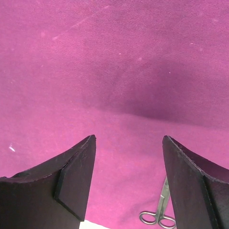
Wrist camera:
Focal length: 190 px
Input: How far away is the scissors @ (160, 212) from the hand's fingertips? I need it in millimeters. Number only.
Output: 154
